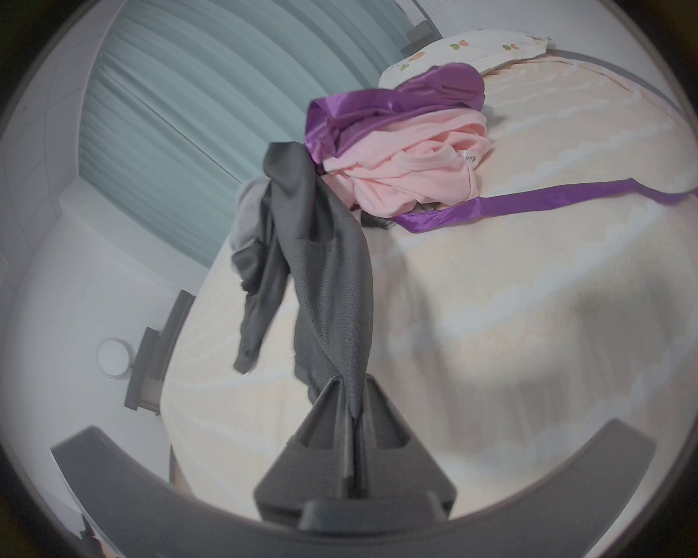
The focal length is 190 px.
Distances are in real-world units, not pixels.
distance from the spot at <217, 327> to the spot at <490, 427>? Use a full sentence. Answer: A string stretched from the spot at <217, 327> to the spot at <490, 427> would measure 19.8 inches.
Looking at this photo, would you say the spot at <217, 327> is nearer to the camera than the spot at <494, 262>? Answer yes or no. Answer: no
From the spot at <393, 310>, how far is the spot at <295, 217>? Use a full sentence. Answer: Measured point to point, the spot at <393, 310> and the spot at <295, 217> are 4.4 inches apart.
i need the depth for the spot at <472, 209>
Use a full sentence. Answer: Seen from the camera, the spot at <472, 209> lies at a depth of 4.6 inches.
